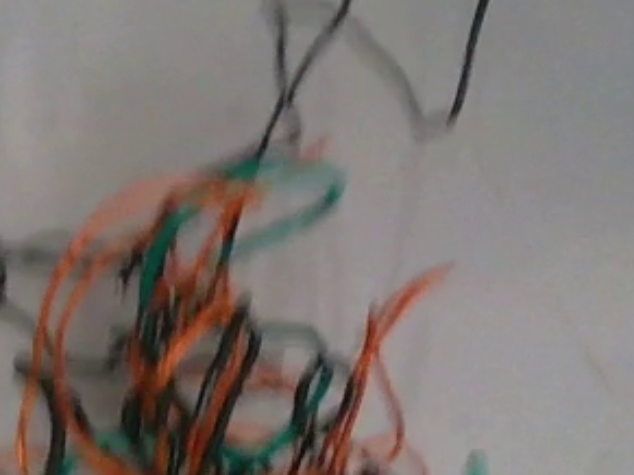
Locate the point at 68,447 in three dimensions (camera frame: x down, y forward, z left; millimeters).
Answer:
(51, 201, 60)

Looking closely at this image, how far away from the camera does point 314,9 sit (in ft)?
0.92

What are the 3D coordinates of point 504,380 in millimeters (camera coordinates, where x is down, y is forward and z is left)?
(48, 290, -62)

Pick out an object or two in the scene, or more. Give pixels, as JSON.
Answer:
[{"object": "cables", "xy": [205, 441]}]

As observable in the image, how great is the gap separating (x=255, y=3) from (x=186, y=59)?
34 millimetres

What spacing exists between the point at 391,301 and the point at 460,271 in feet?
0.11

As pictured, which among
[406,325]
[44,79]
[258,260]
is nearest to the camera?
[44,79]

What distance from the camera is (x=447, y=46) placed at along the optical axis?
31.0 cm

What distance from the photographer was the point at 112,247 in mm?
221

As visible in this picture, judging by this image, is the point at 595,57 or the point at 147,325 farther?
the point at 595,57

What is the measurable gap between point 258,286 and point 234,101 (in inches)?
2.16

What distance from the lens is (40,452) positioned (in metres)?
0.20

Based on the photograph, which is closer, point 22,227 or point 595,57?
point 22,227

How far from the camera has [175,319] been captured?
0.20 metres

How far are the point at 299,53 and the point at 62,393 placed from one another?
0.13 meters

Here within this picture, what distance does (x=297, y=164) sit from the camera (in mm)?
261

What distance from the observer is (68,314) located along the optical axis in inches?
8.25

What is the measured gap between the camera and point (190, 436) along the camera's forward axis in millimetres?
202
